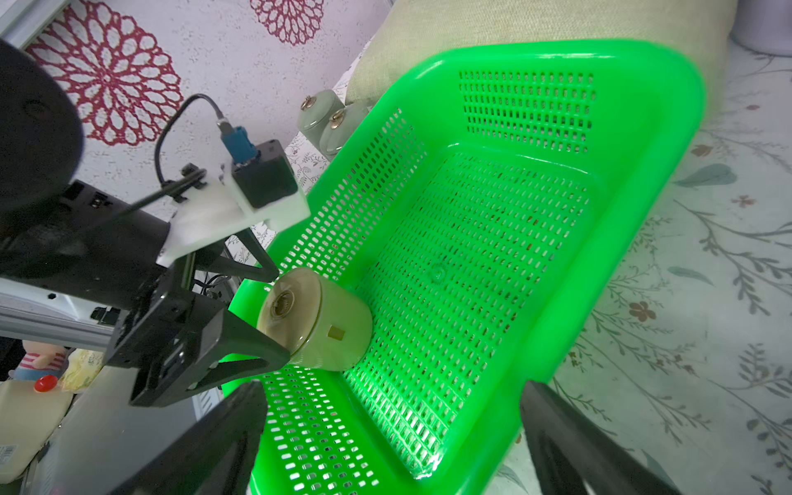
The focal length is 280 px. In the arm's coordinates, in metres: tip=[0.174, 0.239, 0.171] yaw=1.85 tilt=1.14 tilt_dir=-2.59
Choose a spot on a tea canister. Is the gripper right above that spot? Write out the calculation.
Tea canister: at (331, 335)
Spot straight below the gripper: (502, 427)
Error right in the image ≈ -0.118 m
Error up in the image ≈ 0.063 m
Image right, in the arm's axes = (cos(yaw), sin(yaw)) = (cos(1.85), sin(1.85)) = (-0.276, 0.961)
Image up, in the arm's axes = (-sin(yaw), cos(yaw)) = (-0.961, -0.276)
Move = error right × image right + error up × image up = -0.118 × (-0.276, 0.961) + 0.063 × (-0.961, -0.276) = (-0.028, -0.131) m
Goal = tip + move = (0.174, 0.239) + (-0.028, -0.131) = (0.146, 0.108) m
Length of the move = √((-0.028)² + (-0.131)²) = 0.134 m
Lined up (within 0.02 m)? 0.134 ≥ 0.02, so no
